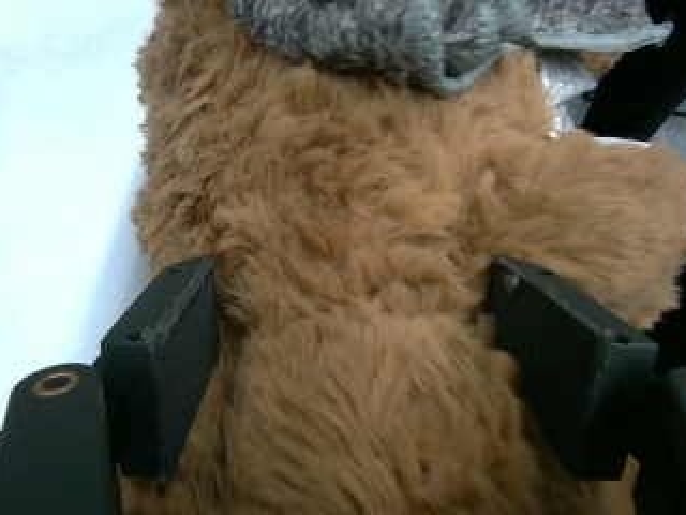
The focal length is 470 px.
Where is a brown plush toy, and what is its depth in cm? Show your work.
Position in the image: (352, 187)
Endpoints: (151, 255), (678, 271)
Span in the image = √((678 - 151)² + (271 - 255)²) = 527 px
Physical span ≈ 12.1 cm
Depth = focal length · physical span / span in the image = 470 · 12.1 / 527 = 10.8 cm
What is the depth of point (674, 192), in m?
0.112
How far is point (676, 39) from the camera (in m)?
0.330
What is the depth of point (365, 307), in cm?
9.7
